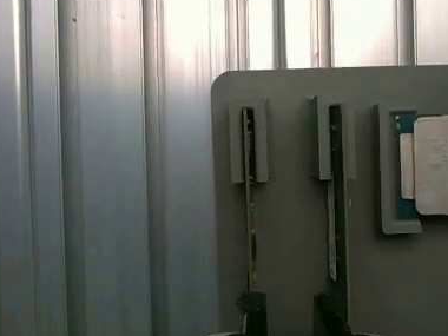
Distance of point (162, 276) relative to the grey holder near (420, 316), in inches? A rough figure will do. Close to 5 inches.
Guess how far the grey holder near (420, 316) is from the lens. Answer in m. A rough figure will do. The grey holder near (420, 316) sits about 0.21 meters away.
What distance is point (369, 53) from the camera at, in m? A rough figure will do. 0.21 meters or so.
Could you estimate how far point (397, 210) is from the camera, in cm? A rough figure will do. Maybe 20 centimeters.
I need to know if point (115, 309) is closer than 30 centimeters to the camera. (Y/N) Y.
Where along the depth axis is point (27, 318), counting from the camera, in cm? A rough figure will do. Point (27, 318) sits about 23 centimeters away.
